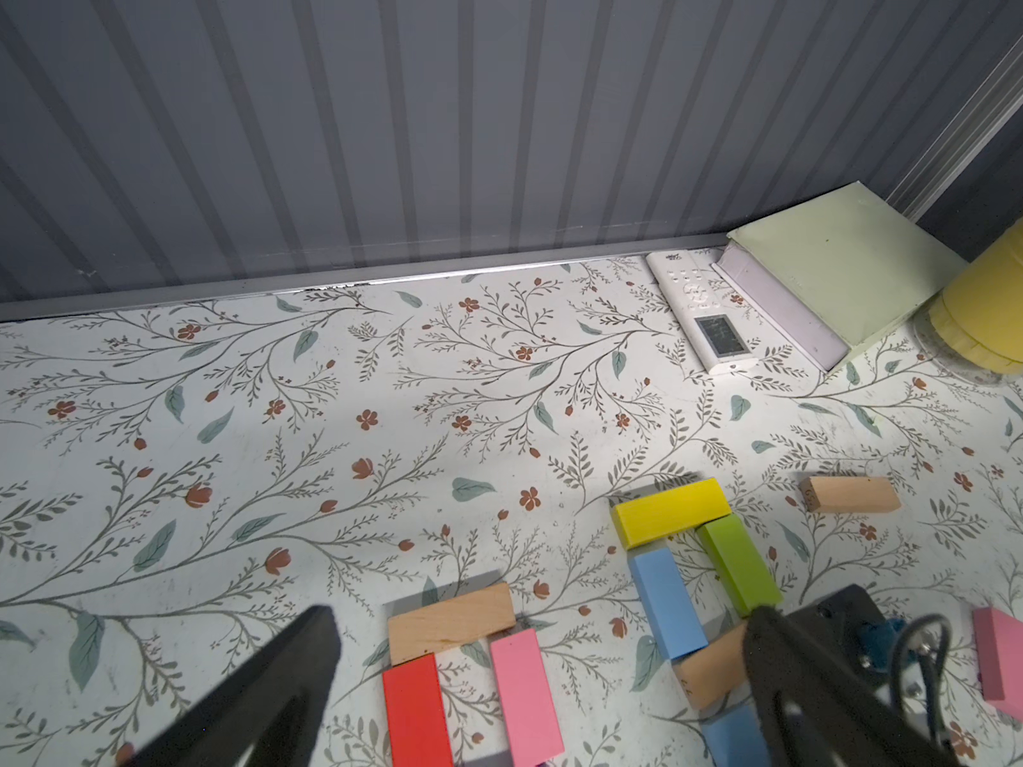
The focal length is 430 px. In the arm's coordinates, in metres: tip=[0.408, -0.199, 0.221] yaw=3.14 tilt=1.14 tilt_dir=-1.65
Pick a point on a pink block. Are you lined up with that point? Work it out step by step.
Pink block: pixel (528, 707)
Going straight down, the gripper lands at: (485, 697)
Gap right in the picture: about 0.024 m
Gap up in the picture: about -0.005 m
Picture right, in the arm's axes = (cos(yaw), sin(yaw)) = (cos(3.14), sin(3.14)) = (-1.000, 0.002)
Picture up, in the arm's axes = (-sin(yaw), cos(yaw)) = (-0.002, -1.000)
Move = gap right * picture right + gap up * picture up = 0.024 * (-1.000, 0.002) + (-0.005) * (-0.002, -1.000) = (-0.024, 0.005) m
Target = tip + move = (0.408, -0.199) + (-0.024, 0.005) = (0.384, -0.194) m
Distance to move = sqrt((-0.024)^2 + 0.005^2) = 0.025 m
Lined up (within 0.02 m)? 0.025 >= 0.02, so no
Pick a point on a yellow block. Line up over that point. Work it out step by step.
Yellow block: pixel (648, 518)
Going straight down, the gripper lands at: (485, 697)
Gap right in the picture: about 0.112 m
Gap up in the picture: about 0.102 m
Picture right, in the arm's axes = (cos(yaw), sin(yaw)) = (cos(3.14), sin(3.14)) = (-1.000, 0.002)
Picture up, in the arm's axes = (-sin(yaw), cos(yaw)) = (-0.002, -1.000)
Move = gap right * picture right + gap up * picture up = 0.112 * (-1.000, 0.002) + 0.102 * (-0.002, -1.000) = (-0.112, -0.102) m
Target = tip + move = (0.408, -0.199) + (-0.112, -0.102) = (0.296, -0.301) m
Distance to move = sqrt((-0.112)^2 + (-0.102)^2) = 0.151 m
Lined up already (within 0.02 m)? 0.151 >= 0.02, so no
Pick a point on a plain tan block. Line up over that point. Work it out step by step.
Plain tan block: pixel (456, 621)
Going straight down, the gripper lands at: (485, 697)
Gap right in the picture: about -0.021 m
Gap up in the picture: about 0.035 m
Picture right, in the arm's axes = (cos(yaw), sin(yaw)) = (cos(3.14), sin(3.14)) = (-1.000, 0.002)
Picture up, in the arm's axes = (-sin(yaw), cos(yaw)) = (-0.002, -1.000)
Move = gap right * picture right + gap up * picture up = -0.021 * (-1.000, 0.002) + 0.035 * (-0.002, -1.000) = (0.021, -0.035) m
Target = tip + move = (0.408, -0.199) + (0.021, -0.035) = (0.429, -0.234) m
Distance to move = sqrt(0.021^2 + (-0.035)^2) = 0.041 m
Lined up already (within 0.02 m)? 0.041 >= 0.02, so no
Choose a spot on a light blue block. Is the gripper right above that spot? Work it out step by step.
Light blue block: pixel (656, 573)
Going straight down, the gripper lands at: (485, 697)
Gap right in the picture: about 0.112 m
Gap up in the picture: about 0.065 m
Picture right, in the arm's axes = (cos(yaw), sin(yaw)) = (cos(3.14), sin(3.14)) = (-1.000, 0.002)
Picture up, in the arm's axes = (-sin(yaw), cos(yaw)) = (-0.002, -1.000)
Move = gap right * picture right + gap up * picture up = 0.112 * (-1.000, 0.002) + 0.065 * (-0.002, -1.000) = (-0.112, -0.065) m
Target = tip + move = (0.408, -0.199) + (-0.112, -0.065) = (0.296, -0.264) m
Distance to move = sqrt((-0.112)^2 + (-0.065)^2) = 0.129 m
Lined up (within 0.02 m)? 0.129 >= 0.02, so no
